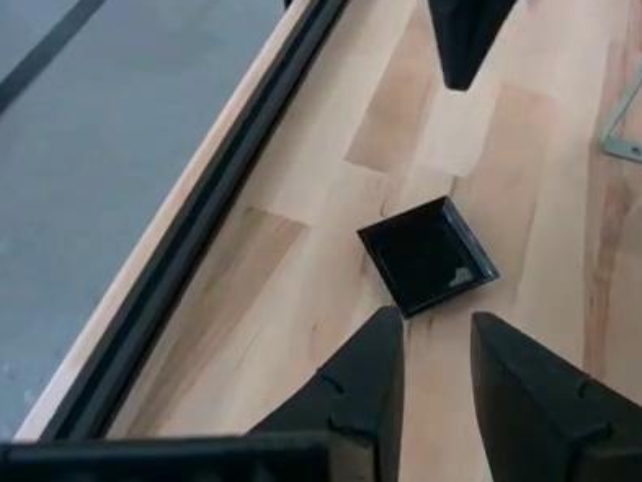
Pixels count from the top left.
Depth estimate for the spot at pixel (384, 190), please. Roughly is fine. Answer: 34 cm
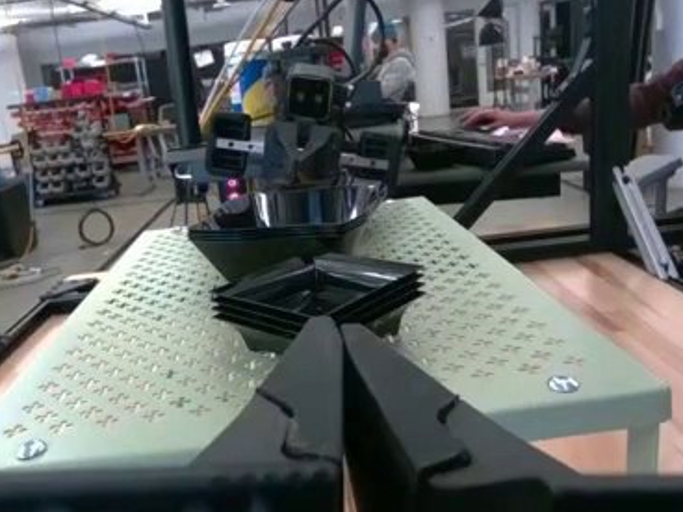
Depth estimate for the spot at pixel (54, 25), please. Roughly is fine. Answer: 412 cm
